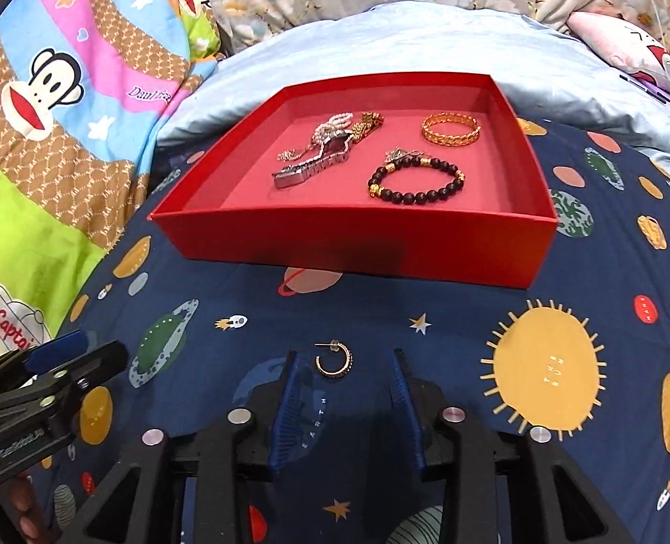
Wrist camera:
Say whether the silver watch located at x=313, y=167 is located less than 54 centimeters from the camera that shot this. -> Yes.
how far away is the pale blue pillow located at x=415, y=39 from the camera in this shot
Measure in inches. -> 17.4
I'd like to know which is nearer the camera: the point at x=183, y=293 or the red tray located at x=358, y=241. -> red tray located at x=358, y=241
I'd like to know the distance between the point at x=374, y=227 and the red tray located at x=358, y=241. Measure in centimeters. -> 1.4
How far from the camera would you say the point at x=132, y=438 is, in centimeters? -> 13.0
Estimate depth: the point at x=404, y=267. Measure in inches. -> 5.9
